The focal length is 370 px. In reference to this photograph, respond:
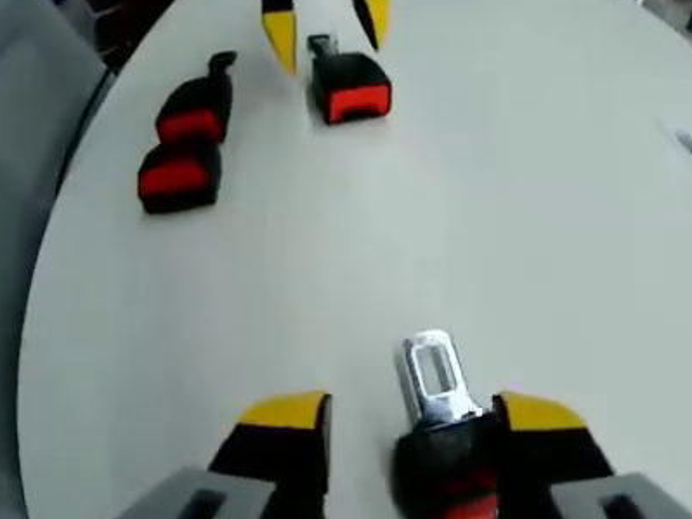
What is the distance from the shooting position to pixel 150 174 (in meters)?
0.192

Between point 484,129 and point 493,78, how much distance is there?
8.6 centimetres

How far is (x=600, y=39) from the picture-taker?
1.239ft

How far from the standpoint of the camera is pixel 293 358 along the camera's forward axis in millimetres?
165

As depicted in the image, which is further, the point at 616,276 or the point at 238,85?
the point at 238,85

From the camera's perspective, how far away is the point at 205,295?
18.3 centimetres

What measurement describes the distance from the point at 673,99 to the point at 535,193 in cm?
35.2

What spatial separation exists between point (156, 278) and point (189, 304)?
1.16 inches

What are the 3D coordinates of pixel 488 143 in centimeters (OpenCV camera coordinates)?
(10.0, -8.3, 23.7)

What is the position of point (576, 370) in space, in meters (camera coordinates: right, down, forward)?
(0.113, 0.058, 0.151)

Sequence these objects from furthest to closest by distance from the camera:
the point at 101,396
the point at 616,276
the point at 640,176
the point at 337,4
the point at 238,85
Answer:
the point at 337,4, the point at 238,85, the point at 640,176, the point at 616,276, the point at 101,396

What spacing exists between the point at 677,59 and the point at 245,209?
2.487ft

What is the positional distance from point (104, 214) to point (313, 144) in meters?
0.157

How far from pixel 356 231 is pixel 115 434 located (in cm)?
17.2

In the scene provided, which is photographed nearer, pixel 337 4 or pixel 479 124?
pixel 479 124

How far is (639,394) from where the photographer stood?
0.456ft

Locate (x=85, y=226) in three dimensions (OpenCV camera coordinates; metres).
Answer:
(-0.186, -0.019, 0.212)

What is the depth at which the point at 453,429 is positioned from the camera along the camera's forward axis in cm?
11.9

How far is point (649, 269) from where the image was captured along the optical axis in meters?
0.177

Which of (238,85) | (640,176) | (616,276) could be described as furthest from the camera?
(238,85)

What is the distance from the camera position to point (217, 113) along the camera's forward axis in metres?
0.223

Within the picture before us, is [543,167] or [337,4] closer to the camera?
[543,167]

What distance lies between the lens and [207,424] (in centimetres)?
14.8
